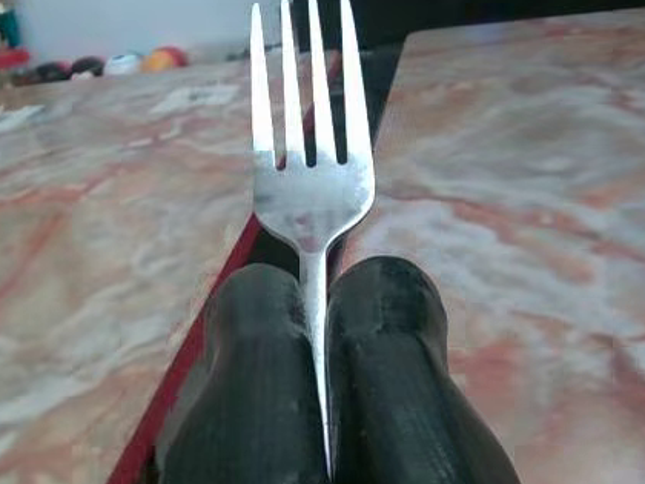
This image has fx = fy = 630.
1. Depth check: which is nearer the camera, pixel (441, 125) or pixel (456, 169)?
Pixel (456, 169)
2. Give the 3D distance separating pixel (88, 381) and pixel (561, 363).
About 21.0 cm
3. Locate the fork with one point.
(314, 200)
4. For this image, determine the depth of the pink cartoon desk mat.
Not in the image
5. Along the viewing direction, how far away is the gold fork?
No gold fork in this image
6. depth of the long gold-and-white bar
Not in this picture
